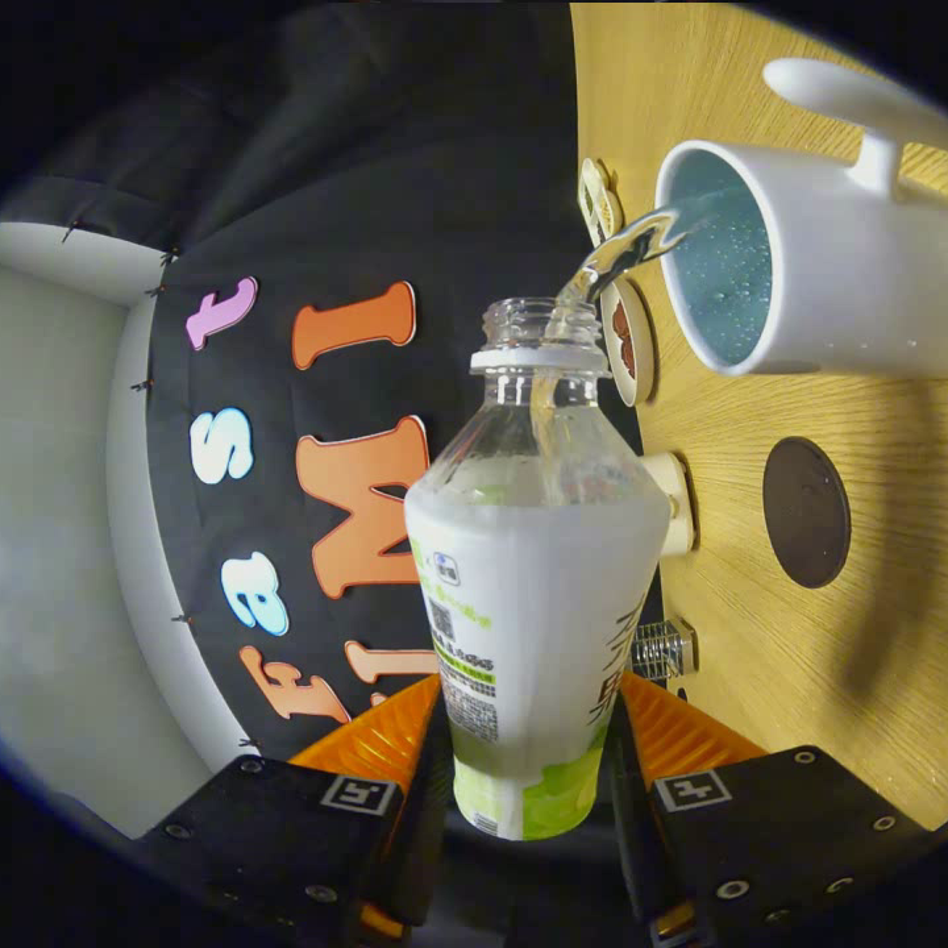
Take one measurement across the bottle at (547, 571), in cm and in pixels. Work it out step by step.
Physical span: about 5.1 cm
Edges: (408, 535), (643, 597)
Span in pixels = sqrt((643 - 408)^2 + (597 - 535)^2) = 243 px
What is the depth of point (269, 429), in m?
0.86
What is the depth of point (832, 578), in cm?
17.1
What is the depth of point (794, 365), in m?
0.07
